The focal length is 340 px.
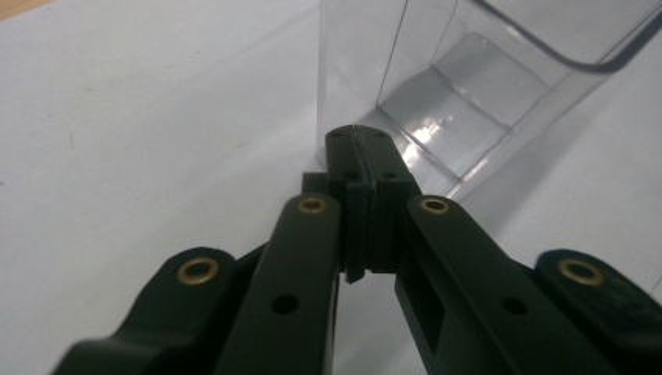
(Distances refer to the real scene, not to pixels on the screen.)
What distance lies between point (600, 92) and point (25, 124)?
282 millimetres

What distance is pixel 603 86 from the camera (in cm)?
17.8

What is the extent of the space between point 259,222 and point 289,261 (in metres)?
0.078

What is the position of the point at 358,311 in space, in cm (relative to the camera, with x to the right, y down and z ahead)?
(1.1, 4.7, 12.6)

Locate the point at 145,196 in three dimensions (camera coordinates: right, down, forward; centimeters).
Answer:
(-7.7, 0.4, 14.1)

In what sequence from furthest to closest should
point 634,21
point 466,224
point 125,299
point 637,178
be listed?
point 634,21
point 637,178
point 125,299
point 466,224

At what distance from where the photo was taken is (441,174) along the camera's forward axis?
0.496 ft

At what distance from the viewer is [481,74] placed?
6.96 inches

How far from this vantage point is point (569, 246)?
14.0 cm

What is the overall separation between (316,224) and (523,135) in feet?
0.441

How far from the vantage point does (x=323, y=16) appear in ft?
0.633

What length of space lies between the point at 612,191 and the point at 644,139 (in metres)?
0.039

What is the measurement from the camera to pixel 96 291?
4.88 inches

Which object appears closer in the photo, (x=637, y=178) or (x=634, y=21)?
(x=637, y=178)

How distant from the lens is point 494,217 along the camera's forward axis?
14.4cm

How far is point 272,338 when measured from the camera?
0.158 ft

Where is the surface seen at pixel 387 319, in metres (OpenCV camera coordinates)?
(0.022, 0.049, 0.125)

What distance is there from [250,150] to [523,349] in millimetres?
130

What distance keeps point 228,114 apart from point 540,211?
0.148m

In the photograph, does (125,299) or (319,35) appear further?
(319,35)

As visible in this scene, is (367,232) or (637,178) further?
(637,178)

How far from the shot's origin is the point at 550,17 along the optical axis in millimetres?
199

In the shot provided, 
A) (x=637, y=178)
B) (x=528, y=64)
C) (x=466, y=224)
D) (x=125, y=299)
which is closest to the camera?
(x=466, y=224)
